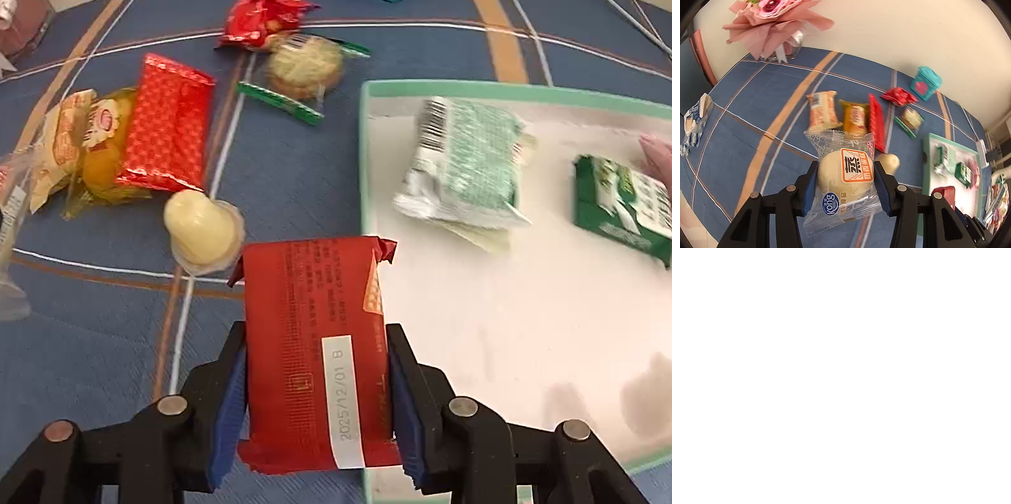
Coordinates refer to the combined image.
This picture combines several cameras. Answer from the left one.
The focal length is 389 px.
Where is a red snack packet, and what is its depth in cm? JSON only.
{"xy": [315, 348], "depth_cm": 9.9}
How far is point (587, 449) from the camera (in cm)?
5.5
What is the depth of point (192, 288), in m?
0.219
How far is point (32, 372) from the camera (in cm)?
20.3
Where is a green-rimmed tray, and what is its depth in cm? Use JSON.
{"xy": [558, 333], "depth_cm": 17.6}
